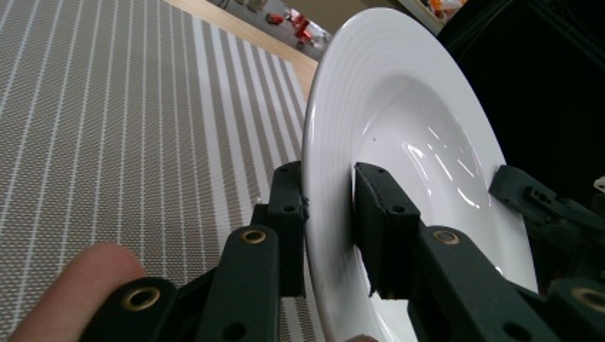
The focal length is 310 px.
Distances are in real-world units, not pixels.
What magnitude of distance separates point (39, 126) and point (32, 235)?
0.230ft

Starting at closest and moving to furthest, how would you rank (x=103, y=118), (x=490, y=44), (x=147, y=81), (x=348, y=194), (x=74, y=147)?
(x=348, y=194) < (x=74, y=147) < (x=103, y=118) < (x=147, y=81) < (x=490, y=44)

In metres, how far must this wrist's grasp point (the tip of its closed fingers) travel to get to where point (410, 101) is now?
0.09

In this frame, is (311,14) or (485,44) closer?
(485,44)

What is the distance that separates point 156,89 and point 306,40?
2.29m

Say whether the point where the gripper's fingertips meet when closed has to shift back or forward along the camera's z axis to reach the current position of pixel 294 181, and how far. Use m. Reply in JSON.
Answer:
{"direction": "back", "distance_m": 0.021}

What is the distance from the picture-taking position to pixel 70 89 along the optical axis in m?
0.21

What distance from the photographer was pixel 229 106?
306 millimetres

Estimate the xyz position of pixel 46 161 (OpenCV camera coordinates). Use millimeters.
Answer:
(-147, -5, 176)

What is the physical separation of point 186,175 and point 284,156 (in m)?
0.12

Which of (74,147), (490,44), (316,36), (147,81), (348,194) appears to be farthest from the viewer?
(316,36)

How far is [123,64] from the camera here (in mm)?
249

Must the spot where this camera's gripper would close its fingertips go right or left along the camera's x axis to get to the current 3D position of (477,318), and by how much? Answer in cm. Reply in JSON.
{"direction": "right", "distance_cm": 1.6}

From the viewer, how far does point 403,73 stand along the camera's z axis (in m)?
0.16

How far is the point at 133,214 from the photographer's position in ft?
0.63

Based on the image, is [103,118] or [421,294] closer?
[421,294]

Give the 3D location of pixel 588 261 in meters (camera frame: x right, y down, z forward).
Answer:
(0.202, 0.064, 0.215)

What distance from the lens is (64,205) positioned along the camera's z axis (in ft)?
0.56

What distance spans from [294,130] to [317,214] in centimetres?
27.9

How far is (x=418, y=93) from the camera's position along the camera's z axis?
176mm

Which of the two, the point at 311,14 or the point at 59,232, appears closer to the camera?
the point at 59,232

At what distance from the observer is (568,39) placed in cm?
111.5

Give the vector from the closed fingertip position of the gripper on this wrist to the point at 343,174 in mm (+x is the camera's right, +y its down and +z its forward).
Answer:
(3, -5, -13)

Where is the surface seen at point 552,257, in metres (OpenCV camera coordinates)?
(0.192, 0.066, 0.234)

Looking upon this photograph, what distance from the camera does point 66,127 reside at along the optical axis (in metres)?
0.19

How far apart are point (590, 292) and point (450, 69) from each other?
0.552 feet

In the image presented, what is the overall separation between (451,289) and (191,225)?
0.19 meters
